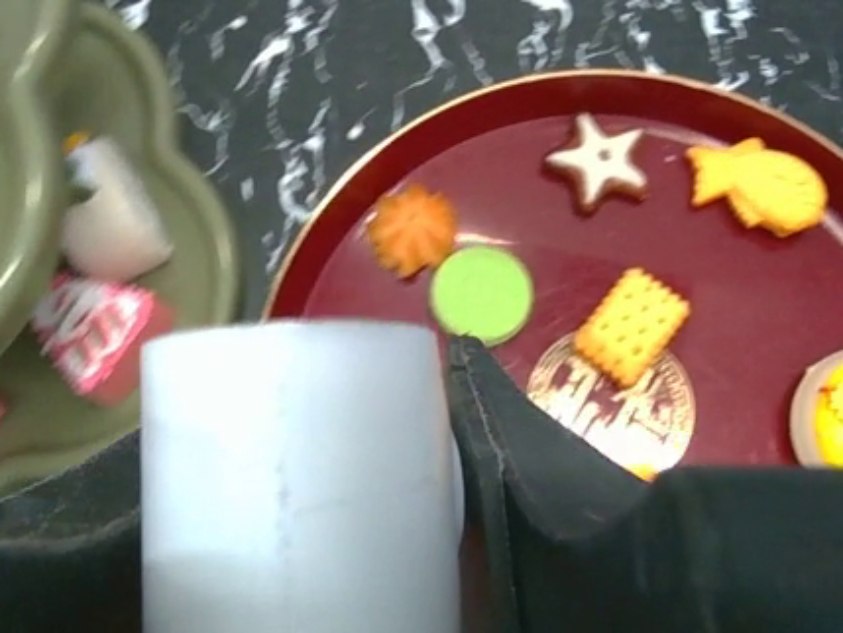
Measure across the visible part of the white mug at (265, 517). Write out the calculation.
True span ≈ 3.3 cm
Edge pixels: (142, 517), (460, 517)
Span in pixels = 460 - 142 = 318 px
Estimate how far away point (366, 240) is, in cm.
39.2
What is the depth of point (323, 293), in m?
0.384
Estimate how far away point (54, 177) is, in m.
0.264
